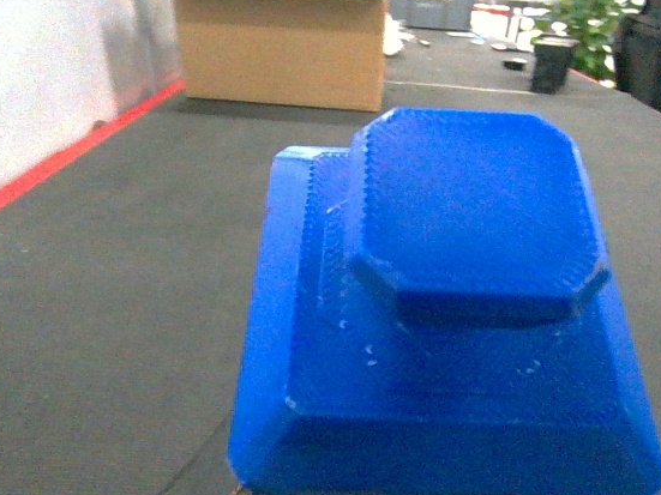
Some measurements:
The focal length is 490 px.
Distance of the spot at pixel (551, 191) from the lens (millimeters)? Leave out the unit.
61

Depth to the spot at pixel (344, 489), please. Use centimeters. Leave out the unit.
6.3

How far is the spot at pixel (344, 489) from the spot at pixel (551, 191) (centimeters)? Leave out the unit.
4.8

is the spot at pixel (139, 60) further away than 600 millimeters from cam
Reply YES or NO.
YES.

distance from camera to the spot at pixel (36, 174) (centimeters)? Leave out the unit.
78.8

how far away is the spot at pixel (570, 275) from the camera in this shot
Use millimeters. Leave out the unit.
54

